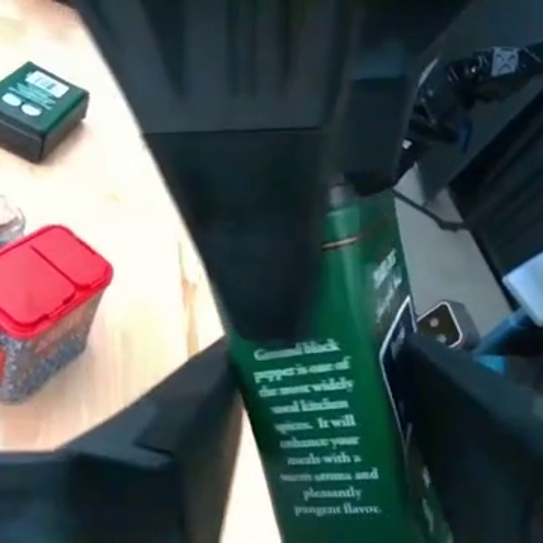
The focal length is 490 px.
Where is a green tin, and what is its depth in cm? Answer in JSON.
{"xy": [353, 495], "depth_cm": 8.5}
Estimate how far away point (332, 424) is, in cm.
8.3
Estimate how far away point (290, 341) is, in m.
0.082
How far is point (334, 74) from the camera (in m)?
0.062
